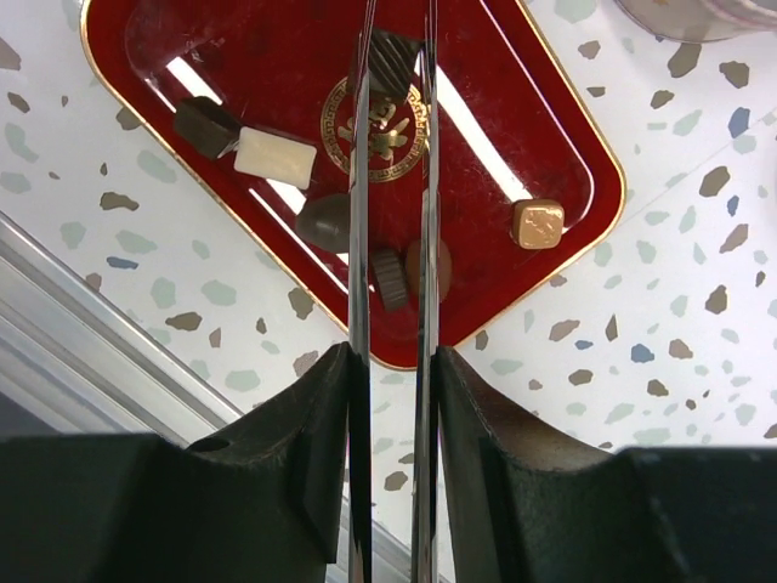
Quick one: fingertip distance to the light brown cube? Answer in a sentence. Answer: Measured at the fingertips, my distance to the light brown cube is 0.146 metres.
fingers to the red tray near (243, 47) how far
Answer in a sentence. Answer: Right now, the red tray is 0.173 metres from the gripper tips.
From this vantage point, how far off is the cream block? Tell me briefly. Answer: The cream block is at a depth of 0.228 metres.
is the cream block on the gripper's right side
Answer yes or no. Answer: no
